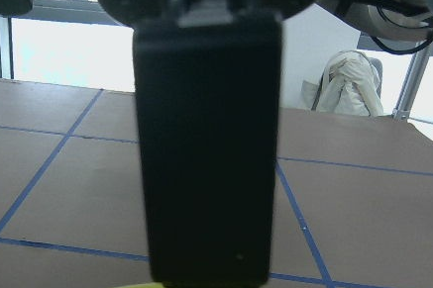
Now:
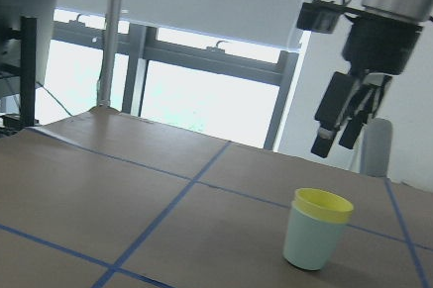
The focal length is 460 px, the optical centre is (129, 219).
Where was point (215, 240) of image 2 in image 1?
[94, 190]
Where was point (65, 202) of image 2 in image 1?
out of view
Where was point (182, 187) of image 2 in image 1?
[57, 143]
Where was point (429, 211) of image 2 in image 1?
[290, 125]
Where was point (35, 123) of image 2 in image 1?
out of view
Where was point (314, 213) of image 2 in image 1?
hidden
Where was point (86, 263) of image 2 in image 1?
out of view
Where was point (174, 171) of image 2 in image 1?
[47, 129]
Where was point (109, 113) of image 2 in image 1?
out of view
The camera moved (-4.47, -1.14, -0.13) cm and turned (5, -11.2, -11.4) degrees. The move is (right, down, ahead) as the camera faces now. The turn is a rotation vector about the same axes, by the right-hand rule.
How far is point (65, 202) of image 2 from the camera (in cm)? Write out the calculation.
Same point in image 1: out of view, so can't triangulate
Depth by eye ≈ 72.6 cm
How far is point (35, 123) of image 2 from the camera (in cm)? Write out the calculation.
Same point in image 1: out of view, so can't triangulate
Depth by eye ≈ 110.7 cm
